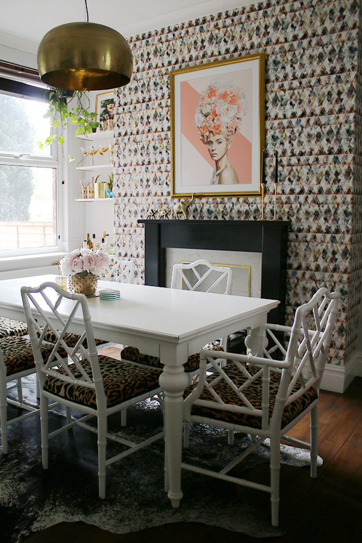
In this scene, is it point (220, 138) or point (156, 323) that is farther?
point (220, 138)

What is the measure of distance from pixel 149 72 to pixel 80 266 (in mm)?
2424

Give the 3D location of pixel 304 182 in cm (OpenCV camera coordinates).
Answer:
(91, -66, 342)

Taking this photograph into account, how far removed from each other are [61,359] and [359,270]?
7.89ft

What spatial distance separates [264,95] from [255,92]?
0.08 meters

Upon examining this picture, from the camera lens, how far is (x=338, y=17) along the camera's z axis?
3.17m

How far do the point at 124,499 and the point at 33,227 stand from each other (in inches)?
147

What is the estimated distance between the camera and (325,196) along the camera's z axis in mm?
3336

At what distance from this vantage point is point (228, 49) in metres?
3.71

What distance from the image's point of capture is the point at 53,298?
2.65m

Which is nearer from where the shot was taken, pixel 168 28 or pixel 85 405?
pixel 85 405

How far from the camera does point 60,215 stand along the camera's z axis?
535 centimetres

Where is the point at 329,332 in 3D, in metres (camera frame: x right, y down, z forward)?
(0.65, 0.27, 2.02)

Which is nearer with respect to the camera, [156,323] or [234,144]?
[156,323]

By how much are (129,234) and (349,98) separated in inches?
89.6

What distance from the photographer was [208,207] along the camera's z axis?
13.0ft

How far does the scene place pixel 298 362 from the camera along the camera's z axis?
1.96m

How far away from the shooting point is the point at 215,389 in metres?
2.07

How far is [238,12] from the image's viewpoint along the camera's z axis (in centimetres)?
362

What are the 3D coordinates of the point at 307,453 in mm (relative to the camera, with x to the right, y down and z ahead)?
(663, 953, 2407)

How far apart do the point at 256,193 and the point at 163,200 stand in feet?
3.11

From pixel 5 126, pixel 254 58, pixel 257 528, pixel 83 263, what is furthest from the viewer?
pixel 5 126

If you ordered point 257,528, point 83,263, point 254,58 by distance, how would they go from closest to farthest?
point 257,528 < point 83,263 < point 254,58
